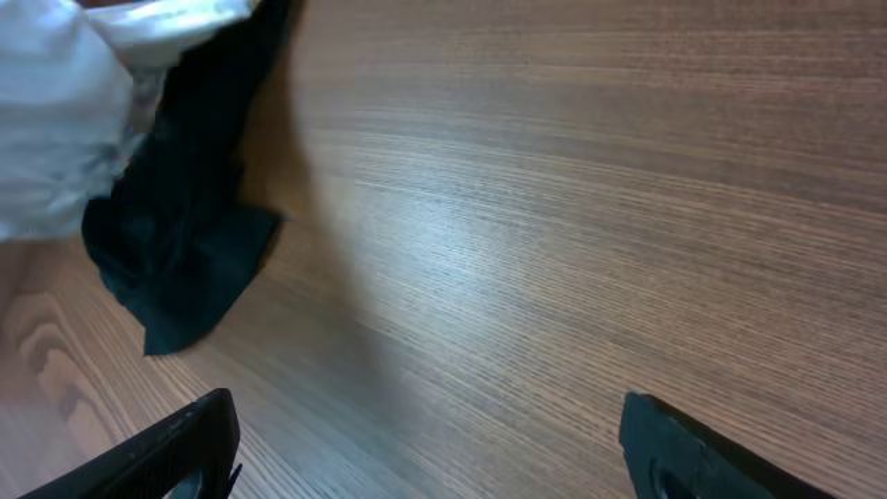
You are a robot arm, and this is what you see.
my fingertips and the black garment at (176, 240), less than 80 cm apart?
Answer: yes
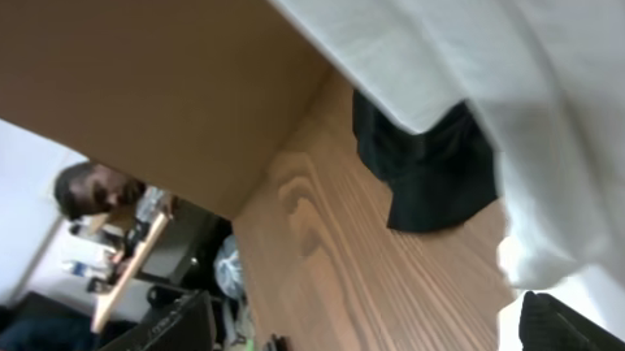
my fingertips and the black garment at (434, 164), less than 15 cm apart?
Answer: no
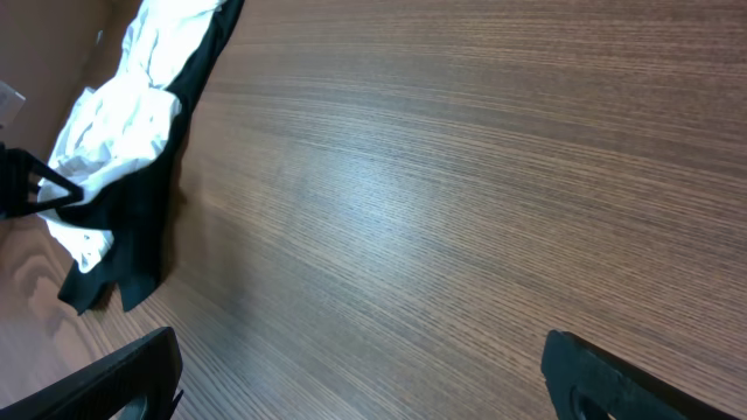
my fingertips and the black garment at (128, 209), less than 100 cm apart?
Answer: yes
